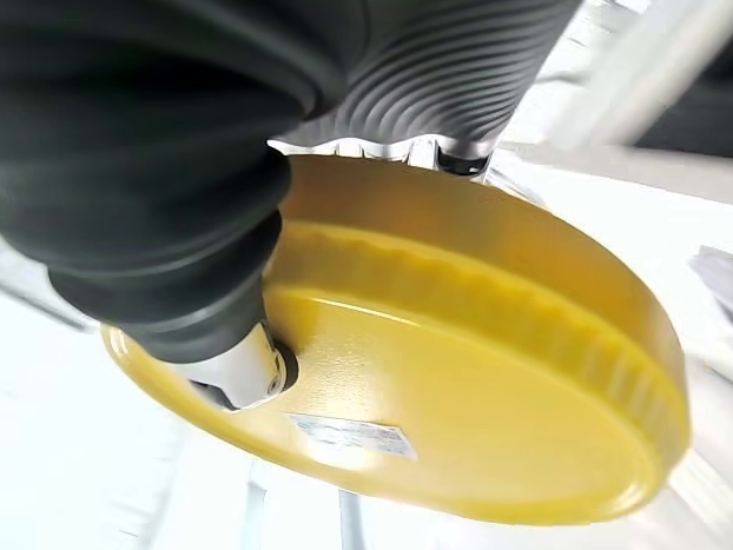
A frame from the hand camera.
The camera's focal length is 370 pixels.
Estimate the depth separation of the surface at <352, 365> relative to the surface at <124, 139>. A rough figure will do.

Something like 8 centimeters.

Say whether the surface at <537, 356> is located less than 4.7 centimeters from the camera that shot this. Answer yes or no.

no

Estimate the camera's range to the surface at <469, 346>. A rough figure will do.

I'd say 9 centimeters.

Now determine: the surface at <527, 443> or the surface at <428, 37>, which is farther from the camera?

The surface at <527, 443>, I'd say.

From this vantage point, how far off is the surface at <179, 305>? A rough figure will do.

Roughly 6 centimeters.

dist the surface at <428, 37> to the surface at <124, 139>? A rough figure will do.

I get 6 centimeters.

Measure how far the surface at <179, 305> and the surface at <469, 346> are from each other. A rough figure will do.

About 7 centimeters apart.

